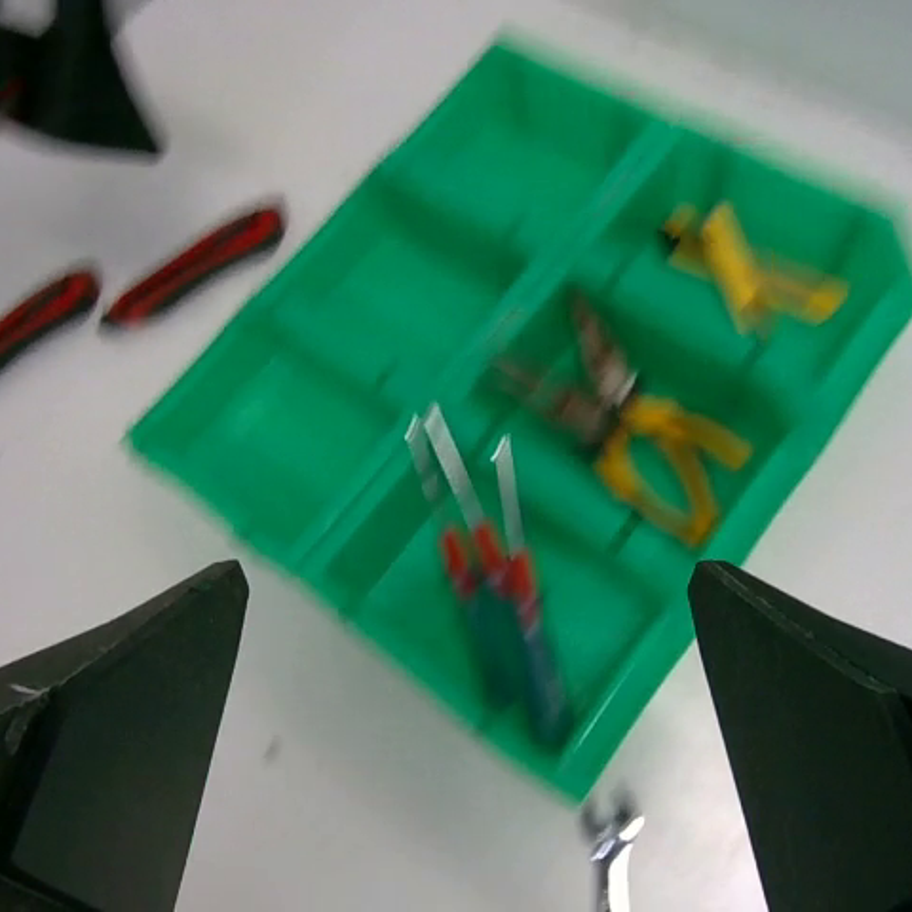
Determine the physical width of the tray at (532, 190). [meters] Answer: 0.337 meters.
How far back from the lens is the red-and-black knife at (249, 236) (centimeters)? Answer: 54.4 centimeters.
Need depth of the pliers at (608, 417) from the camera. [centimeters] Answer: 40.4 centimeters.
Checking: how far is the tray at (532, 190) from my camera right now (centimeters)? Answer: 53.7 centimeters.
